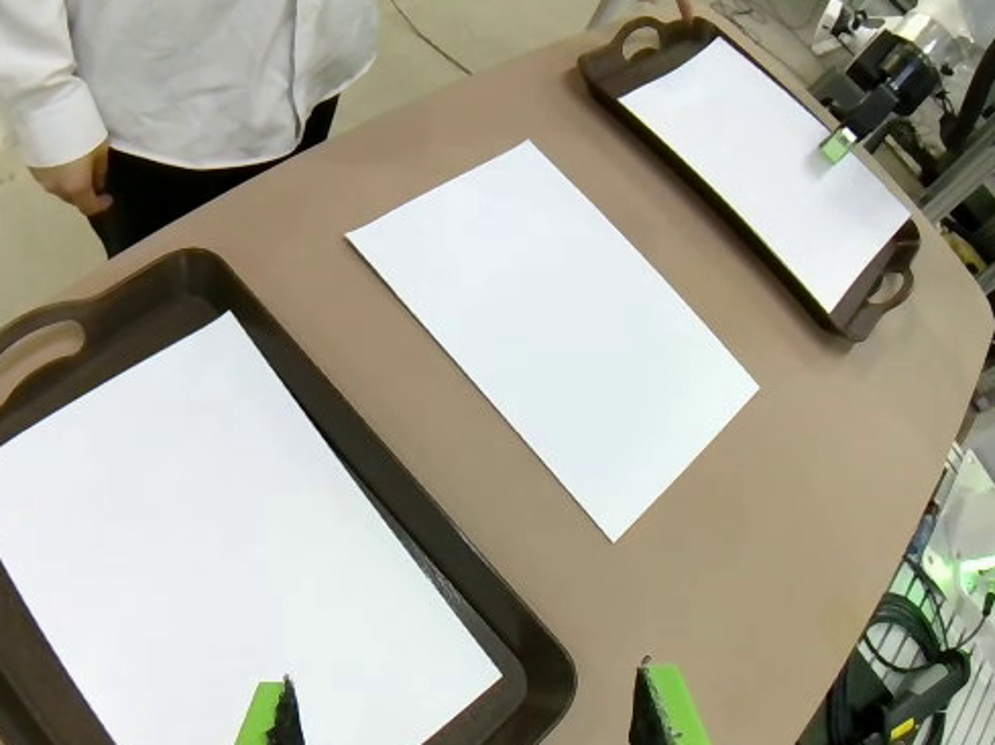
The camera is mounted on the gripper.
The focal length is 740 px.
How long is the white paper at pixel 572,332 in reality? Roughly is fine. Write numbers in words. twenty-nine centimetres
From where the camera stands, is the white paper at pixel 572,332 or the white sheet at pixel 825,214 closer? the white paper
